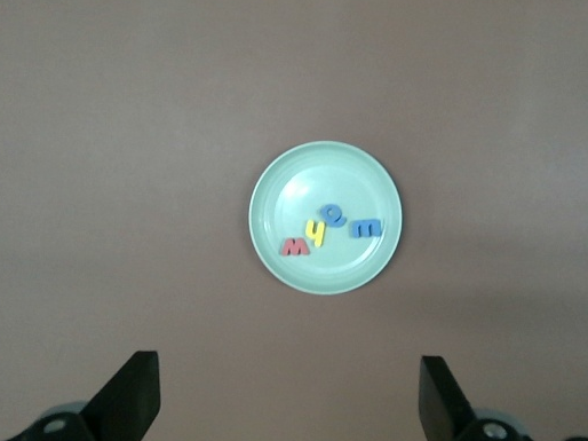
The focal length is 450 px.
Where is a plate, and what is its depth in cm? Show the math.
Position in the image: (326, 204)
Edges: (325, 141), (325, 293)
Apparent span = 293 - 141 = 152 px
Real span ≈ 20.0 cm
Distance = focal length · real span / apparent span = 450 · 20.0 / 152 = 59.2 cm
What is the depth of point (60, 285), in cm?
62.5
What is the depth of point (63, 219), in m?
0.622
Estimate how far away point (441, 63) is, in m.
0.591
